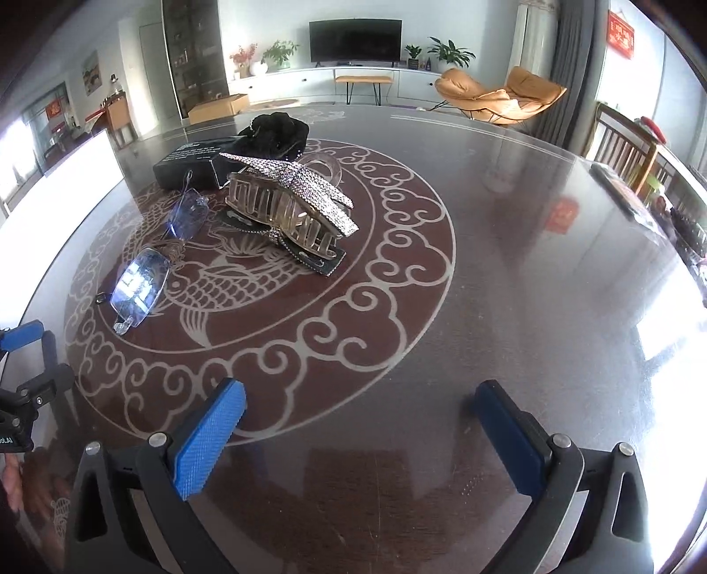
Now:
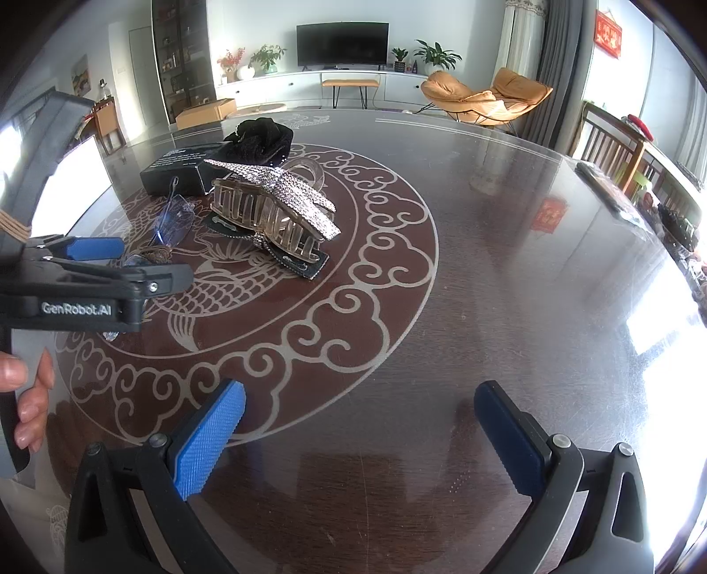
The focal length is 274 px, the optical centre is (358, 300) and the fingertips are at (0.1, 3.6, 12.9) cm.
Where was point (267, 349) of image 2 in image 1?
[282, 346]
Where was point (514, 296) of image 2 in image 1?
[529, 297]
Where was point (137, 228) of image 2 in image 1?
[149, 222]
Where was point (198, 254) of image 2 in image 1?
[212, 249]
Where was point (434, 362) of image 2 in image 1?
[450, 362]
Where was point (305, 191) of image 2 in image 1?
[323, 186]
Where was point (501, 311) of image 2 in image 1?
[516, 312]
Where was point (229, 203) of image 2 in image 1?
[244, 198]
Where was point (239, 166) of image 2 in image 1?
[255, 160]
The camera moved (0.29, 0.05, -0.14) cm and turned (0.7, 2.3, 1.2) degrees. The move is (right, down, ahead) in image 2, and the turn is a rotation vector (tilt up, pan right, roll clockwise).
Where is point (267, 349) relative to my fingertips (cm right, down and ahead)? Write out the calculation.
In image 1: (282, 346)
Lens distortion: small
With the camera's turn undone = (282, 346) rotated by (-0.7, -2.3, -1.2) degrees = (271, 352)
Shift in x = 271 - 267 = 4 px, too small to triangulate
Depth by eye ≈ 11.8 cm
Right of the camera ≈ -4.2 cm
Down from the camera ≈ 2.3 cm
Offset = (right, down, depth) - fingertips = (-4.2, 2.3, 11.8) - (0.1, 3.6, 12.9) = (-4.3, -1.3, -1.1) cm
If I closed now, would that point be between the fingertips? maybe
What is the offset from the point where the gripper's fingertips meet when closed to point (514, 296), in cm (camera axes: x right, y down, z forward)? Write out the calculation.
In image 1: (529, 297)
Lens distortion: too large to triangulate
Depth by eye ≈ 14.2 cm
Right of the camera ≈ 9.2 cm
Down from the camera ≈ -0.3 cm
Offset = (right, down, depth) - fingertips = (9.2, -0.3, 14.2) - (0.1, 3.6, 12.9) = (9.1, -3.9, 1.3) cm
If I closed now, would that point be between the fingertips? no
